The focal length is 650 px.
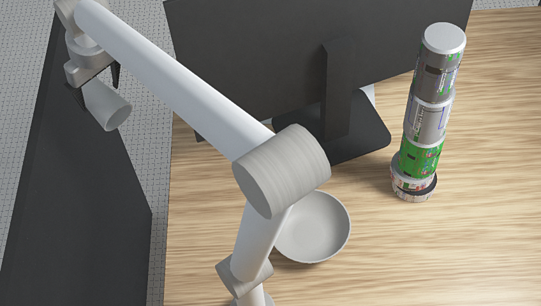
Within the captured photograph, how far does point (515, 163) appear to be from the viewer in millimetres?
1313

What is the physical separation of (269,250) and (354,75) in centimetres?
54.6

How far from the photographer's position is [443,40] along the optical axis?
0.95 meters

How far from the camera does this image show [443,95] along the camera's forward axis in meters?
1.03

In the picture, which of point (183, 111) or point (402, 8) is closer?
point (183, 111)

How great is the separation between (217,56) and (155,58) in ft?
1.00

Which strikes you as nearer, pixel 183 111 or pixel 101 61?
pixel 183 111

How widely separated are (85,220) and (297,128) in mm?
1079

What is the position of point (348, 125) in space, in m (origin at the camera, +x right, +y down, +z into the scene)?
(0.161, -0.056, 1.332)

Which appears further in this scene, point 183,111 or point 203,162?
point 203,162

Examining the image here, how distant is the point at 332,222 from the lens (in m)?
1.25

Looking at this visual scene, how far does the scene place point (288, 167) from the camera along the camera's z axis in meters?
0.56

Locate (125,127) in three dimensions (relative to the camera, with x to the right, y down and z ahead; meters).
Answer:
(-0.575, -0.102, 2.563)

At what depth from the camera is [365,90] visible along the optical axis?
56.60 inches

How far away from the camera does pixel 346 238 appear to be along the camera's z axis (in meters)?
1.19

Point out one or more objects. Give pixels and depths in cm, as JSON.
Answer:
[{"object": "can", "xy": [426, 118], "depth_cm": 107.0}, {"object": "monitor", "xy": [307, 59], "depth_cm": 116.2}, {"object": "bowl", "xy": [314, 229], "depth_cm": 124.5}, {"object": "cup", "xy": [105, 104], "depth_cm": 125.2}]

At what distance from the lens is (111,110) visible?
124.7 cm

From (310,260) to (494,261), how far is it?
33.9cm
